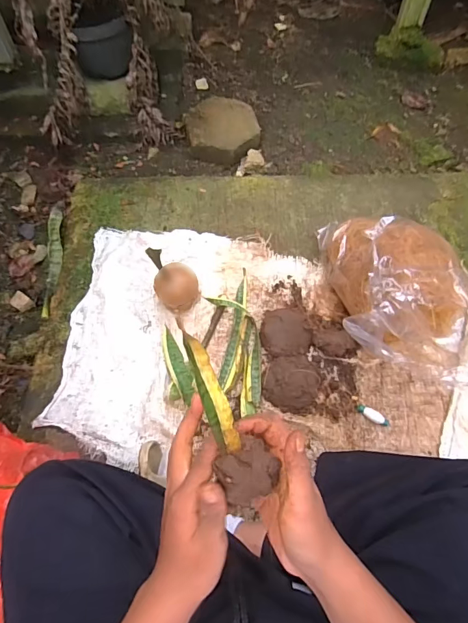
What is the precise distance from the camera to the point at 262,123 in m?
1.238

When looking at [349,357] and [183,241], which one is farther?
[183,241]

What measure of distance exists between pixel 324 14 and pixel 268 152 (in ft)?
2.312

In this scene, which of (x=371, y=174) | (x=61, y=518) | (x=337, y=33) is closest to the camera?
(x=61, y=518)

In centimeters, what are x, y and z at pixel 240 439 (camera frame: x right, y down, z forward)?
(0.5, 10.5, 33.7)

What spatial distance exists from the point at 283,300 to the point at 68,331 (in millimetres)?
458

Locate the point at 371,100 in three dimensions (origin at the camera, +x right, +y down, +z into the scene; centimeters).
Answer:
(41.6, -64.0, 124.6)

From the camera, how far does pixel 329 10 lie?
58.05 inches

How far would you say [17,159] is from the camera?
3.874 ft

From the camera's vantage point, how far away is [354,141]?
1171 millimetres

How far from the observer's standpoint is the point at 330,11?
1.471m

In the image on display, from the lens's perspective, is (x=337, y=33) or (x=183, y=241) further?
(x=337, y=33)

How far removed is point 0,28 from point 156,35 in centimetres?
43.2

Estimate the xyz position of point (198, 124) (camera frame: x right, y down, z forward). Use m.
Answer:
(-0.096, -0.507, 1.117)

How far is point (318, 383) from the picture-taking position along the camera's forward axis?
78.4cm

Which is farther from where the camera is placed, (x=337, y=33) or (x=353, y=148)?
(x=337, y=33)

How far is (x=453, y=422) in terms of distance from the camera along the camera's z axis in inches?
30.15

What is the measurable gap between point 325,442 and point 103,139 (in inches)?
39.75

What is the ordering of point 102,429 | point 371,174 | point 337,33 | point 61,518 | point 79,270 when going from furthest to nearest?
point 337,33 > point 371,174 > point 79,270 > point 102,429 > point 61,518

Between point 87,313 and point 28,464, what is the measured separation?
333 millimetres

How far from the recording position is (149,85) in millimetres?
1139

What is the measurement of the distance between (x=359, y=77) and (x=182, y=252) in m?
0.863

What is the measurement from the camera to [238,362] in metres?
0.822
